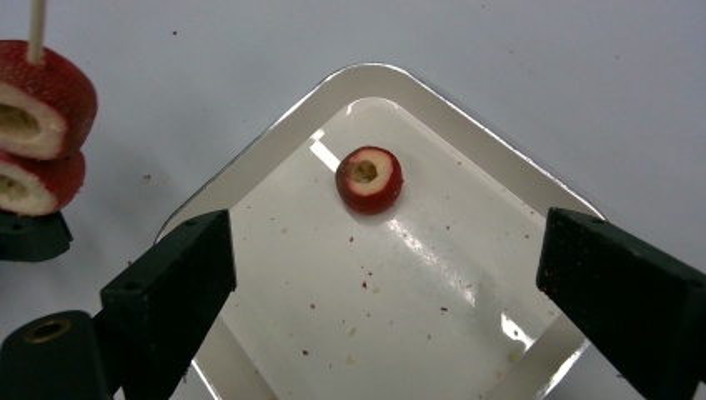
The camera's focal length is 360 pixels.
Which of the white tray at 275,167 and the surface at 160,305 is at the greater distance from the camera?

The white tray at 275,167

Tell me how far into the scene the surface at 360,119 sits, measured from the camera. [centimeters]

Approximately 18.2 cm

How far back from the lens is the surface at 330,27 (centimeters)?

Approximately 21.0 cm

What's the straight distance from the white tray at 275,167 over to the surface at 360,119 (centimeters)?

Approximately 4.9 cm

